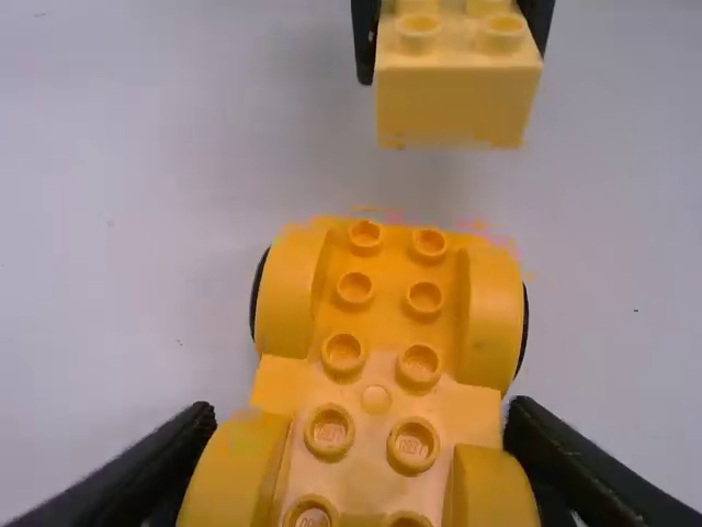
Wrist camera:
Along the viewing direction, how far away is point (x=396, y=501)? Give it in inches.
I'd estimate 2.9 in.
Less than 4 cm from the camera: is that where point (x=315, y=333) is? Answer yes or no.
no
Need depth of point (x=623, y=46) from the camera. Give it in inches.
Roughly 8.5 in.
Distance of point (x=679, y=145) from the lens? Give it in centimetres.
Roughly 17.2 cm.
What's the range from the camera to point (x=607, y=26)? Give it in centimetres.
Maybe 22.9 cm.
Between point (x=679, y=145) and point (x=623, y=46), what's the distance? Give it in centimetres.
Approximately 7.8 cm.
